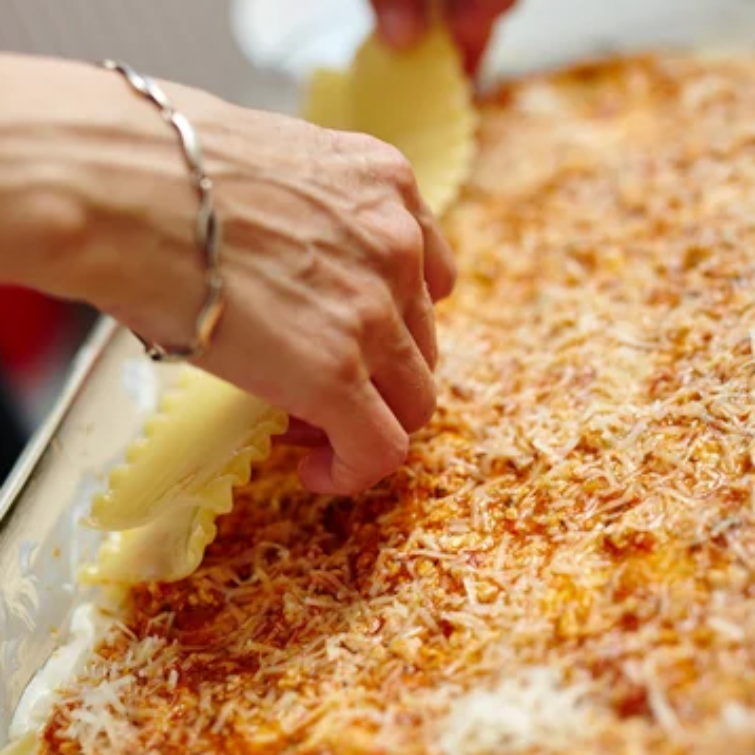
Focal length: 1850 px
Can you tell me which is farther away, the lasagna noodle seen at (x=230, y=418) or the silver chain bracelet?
the lasagna noodle
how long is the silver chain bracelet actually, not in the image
64 millimetres
